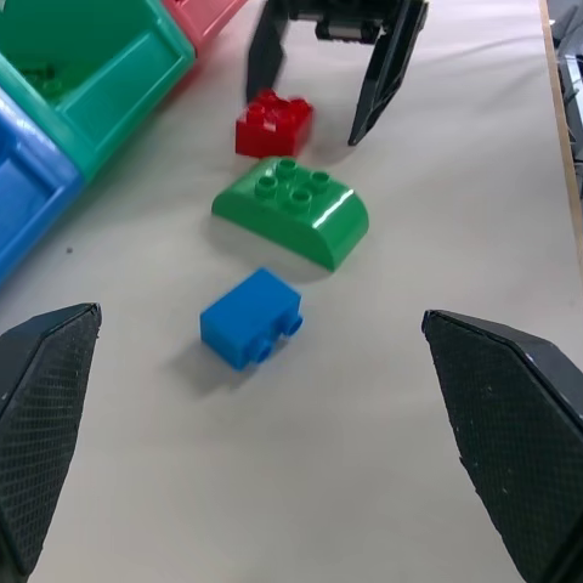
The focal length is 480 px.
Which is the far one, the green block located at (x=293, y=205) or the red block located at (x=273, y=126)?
The red block.
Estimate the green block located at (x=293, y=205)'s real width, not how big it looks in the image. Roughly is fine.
34 mm.
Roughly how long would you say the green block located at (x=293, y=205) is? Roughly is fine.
58 mm.
